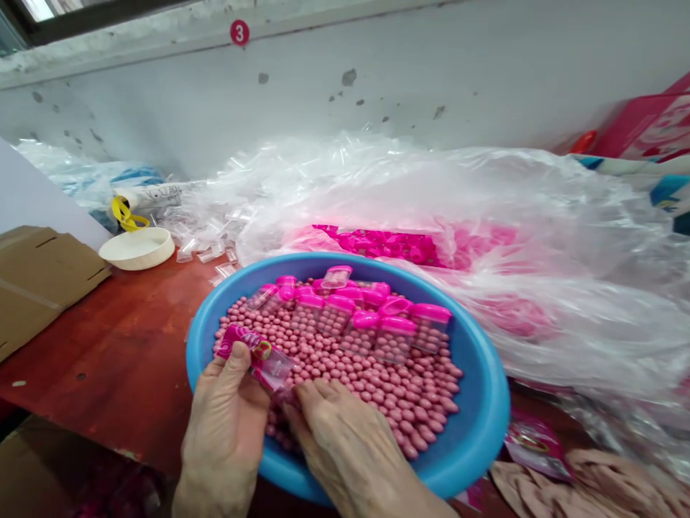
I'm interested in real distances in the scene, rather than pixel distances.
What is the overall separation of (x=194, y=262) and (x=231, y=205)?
0.719ft

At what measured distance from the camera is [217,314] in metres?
0.279

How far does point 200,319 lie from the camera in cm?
25.0

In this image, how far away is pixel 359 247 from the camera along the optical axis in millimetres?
481

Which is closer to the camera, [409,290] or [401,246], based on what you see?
[409,290]

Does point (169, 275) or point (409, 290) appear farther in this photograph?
point (169, 275)

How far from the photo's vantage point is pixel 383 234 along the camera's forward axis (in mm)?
521

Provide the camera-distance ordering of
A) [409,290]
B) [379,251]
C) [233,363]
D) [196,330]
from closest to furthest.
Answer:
[233,363] < [196,330] < [409,290] < [379,251]

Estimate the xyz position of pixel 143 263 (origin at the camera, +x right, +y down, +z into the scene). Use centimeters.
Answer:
(-43.3, 1.5, 39.2)

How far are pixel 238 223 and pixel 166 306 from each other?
11.75 inches

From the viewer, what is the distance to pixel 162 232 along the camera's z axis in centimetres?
48.2

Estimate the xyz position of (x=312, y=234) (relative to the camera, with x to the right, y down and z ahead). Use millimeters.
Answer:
(-57, -59, 418)

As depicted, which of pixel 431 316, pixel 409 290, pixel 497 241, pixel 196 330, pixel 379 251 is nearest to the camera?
pixel 196 330

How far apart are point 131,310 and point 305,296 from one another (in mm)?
358

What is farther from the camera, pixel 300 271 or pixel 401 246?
pixel 401 246

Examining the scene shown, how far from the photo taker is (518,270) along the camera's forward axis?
1.256ft

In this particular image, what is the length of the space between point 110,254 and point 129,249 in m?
0.050

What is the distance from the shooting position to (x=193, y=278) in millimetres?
436

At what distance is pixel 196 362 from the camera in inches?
8.25

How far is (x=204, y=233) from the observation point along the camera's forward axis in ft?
1.682

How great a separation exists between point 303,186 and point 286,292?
0.334m

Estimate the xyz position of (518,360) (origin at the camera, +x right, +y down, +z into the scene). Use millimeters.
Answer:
(176, 146, 324)

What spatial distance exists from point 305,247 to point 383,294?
6.30 inches
